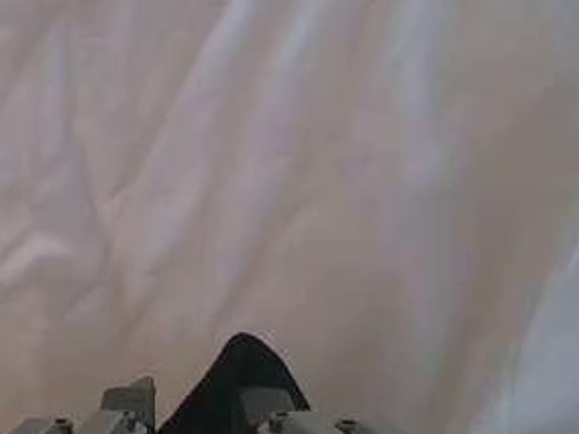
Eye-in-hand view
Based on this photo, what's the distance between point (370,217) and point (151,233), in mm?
107 mm
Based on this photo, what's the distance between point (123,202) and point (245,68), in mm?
83 mm
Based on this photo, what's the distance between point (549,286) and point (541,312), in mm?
8 mm
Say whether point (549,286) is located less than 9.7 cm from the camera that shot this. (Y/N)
N
